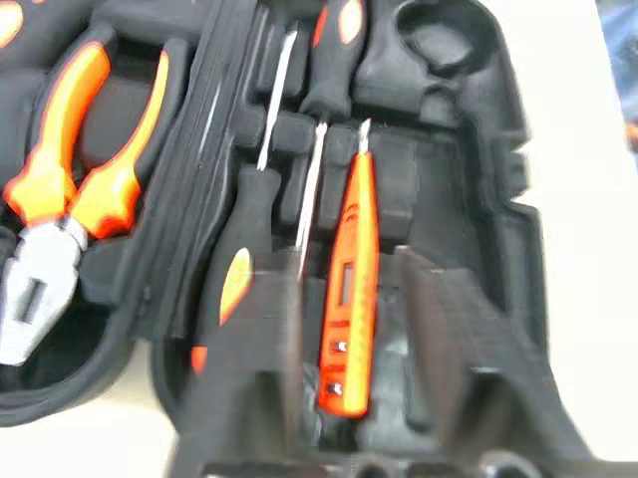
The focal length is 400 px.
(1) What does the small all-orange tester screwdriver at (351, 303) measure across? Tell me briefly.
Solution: Best guess: 18 millimetres.
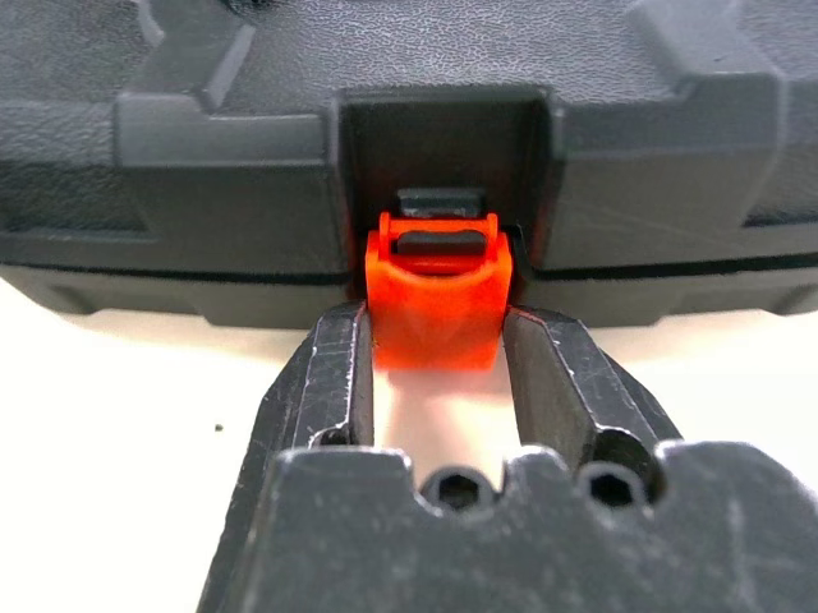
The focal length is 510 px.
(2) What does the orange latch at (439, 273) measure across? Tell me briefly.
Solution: Best guess: 26 millimetres.
